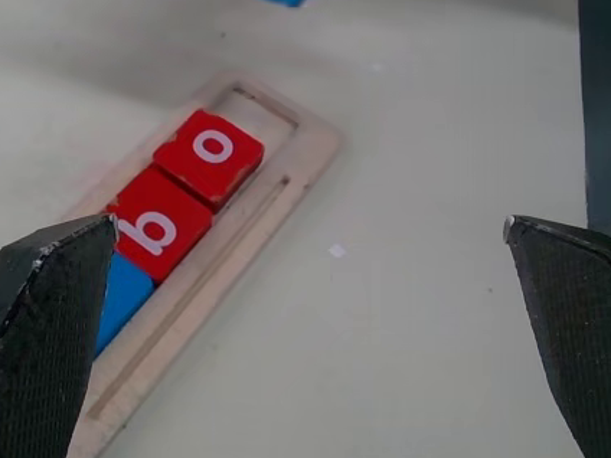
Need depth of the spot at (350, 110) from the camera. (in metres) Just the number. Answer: 0.237
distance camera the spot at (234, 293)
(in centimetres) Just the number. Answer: 19.0
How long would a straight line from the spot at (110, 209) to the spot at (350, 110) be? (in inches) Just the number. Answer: 4.2
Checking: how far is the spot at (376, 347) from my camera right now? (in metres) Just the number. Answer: 0.191
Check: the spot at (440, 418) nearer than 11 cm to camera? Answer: nope
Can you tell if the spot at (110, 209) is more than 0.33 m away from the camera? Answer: nope
